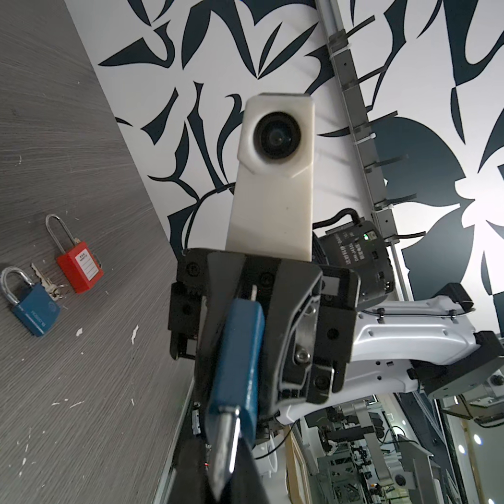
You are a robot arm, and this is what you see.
Using clock directions with 12 straight ahead, is the blue padlock at pixel (x=37, y=310) nearer 9 o'clock or 3 o'clock for someone in front of the camera facing it?
=> 3 o'clock
From the middle of the image, which direction, right or left, should a sideways sweep go so that it reaches the border having never met the red padlock at pixel (x=82, y=269)?
=> right
